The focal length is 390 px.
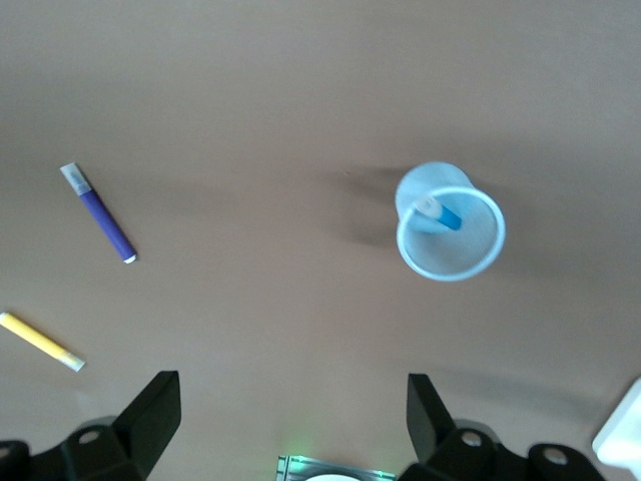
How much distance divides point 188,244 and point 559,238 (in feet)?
1.412

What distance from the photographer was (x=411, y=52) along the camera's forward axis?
360 mm

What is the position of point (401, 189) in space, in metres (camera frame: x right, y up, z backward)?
(0.079, 0.053, -0.394)

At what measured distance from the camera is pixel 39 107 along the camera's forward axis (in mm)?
418

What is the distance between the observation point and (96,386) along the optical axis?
0.610m

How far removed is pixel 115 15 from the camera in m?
0.370

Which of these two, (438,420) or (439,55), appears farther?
(439,55)

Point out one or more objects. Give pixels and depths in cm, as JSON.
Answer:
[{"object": "light blue cup", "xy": [476, 225], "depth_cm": 38.6}, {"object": "blue marker", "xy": [441, 214], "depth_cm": 32.8}]

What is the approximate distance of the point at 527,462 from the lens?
0.099 m

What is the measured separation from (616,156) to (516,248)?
0.425 feet

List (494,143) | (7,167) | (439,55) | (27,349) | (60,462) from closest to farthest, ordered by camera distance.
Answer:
(60,462)
(439,55)
(494,143)
(7,167)
(27,349)

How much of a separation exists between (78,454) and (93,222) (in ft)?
1.456

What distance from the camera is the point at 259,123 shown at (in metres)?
0.403

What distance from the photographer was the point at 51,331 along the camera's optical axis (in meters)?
0.565

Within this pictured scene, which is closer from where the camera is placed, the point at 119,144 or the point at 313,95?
the point at 313,95

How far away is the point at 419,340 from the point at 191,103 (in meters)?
0.393

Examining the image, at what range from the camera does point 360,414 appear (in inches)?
22.79

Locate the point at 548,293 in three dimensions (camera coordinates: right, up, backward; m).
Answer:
(0.269, -0.061, -0.459)
